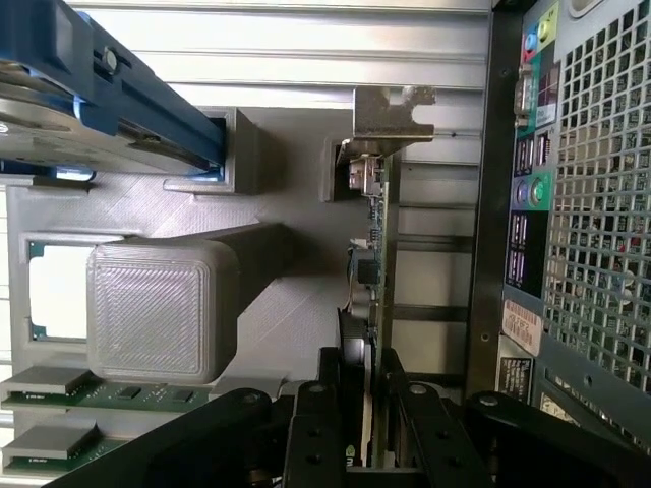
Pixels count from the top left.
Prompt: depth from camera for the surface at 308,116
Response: about 0.214m

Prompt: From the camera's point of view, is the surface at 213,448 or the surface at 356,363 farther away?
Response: the surface at 356,363

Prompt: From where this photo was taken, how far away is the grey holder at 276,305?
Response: about 0.226m

